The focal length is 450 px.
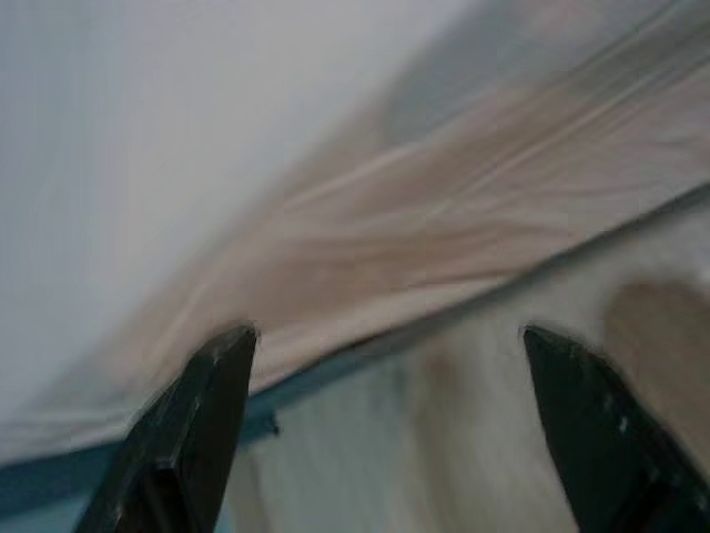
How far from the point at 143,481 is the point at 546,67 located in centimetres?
16.0

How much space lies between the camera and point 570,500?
8.6 centimetres

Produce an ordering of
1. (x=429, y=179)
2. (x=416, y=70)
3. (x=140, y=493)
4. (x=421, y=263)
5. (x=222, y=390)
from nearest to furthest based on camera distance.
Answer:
(x=140, y=493)
(x=222, y=390)
(x=416, y=70)
(x=429, y=179)
(x=421, y=263)

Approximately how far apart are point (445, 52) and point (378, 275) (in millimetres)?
144

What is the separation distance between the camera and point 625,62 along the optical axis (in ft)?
0.512

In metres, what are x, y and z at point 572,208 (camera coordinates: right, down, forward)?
(0.117, -0.031, 0.244)

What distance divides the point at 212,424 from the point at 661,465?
0.073 meters

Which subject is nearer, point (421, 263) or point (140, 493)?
point (140, 493)

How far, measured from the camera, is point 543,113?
17.2 centimetres

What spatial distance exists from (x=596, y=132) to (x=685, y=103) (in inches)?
1.42

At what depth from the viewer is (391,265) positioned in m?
0.257

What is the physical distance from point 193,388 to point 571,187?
0.684 feet

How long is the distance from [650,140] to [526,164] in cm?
5.9

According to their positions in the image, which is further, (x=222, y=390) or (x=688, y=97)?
(x=688, y=97)

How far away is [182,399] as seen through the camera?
77 mm

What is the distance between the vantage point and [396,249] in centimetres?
24.3

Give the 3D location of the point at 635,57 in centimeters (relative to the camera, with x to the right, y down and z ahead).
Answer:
(9.6, -7.2, 15.5)

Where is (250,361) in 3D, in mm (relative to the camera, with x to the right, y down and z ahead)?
(-26, 23, 110)

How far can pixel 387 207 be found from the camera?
205 mm

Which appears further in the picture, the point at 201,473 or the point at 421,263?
the point at 421,263

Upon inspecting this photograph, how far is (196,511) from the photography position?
73 mm

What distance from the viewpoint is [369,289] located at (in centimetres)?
27.9

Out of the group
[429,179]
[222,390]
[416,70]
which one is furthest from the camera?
[429,179]
